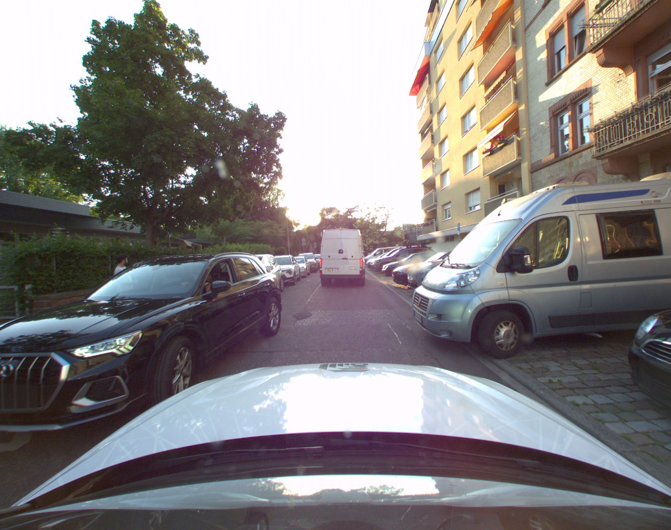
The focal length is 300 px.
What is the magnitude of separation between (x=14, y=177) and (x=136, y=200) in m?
49.5

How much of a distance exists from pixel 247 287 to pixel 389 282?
11115 mm

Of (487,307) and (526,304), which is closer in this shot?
(526,304)

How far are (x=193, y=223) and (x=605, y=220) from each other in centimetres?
2006

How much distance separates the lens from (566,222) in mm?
4247

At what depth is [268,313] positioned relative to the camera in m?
5.44

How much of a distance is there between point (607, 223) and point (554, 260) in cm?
174

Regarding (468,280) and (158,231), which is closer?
(468,280)

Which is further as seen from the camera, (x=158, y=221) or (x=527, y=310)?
(x=158, y=221)

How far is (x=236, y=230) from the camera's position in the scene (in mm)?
31245

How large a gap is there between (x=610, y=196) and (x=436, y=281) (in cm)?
275

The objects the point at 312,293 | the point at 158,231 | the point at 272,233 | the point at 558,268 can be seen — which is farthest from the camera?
the point at 272,233

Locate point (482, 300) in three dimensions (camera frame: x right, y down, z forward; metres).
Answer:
(2.10, 0.49, 4.30)

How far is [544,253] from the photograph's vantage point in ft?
16.1

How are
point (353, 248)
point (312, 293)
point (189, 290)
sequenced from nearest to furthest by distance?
point (189, 290) → point (312, 293) → point (353, 248)

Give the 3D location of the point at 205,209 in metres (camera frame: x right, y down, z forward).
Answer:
(-6.66, -2.81, 15.37)

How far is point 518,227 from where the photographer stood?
4341mm

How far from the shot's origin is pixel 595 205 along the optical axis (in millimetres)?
4267

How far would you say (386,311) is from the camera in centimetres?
793

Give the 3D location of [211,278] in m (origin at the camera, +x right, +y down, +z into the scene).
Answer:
(-1.92, 0.20, 4.69)

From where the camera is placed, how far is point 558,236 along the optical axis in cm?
459

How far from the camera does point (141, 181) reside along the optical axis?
38.1 feet

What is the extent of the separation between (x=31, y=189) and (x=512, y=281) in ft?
236
